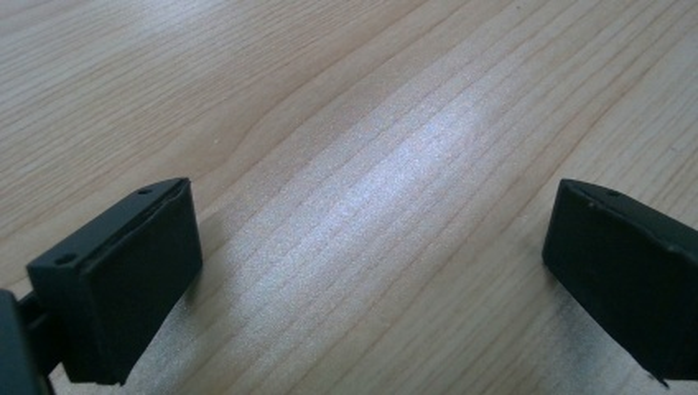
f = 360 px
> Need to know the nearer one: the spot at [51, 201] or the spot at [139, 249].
the spot at [139, 249]
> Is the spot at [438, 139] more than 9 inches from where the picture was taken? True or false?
false
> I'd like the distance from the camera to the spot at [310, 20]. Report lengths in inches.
5.1 inches
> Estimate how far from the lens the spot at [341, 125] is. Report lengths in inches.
4.4 inches
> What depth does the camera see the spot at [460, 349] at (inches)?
3.5 inches
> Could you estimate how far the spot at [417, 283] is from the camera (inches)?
3.7 inches
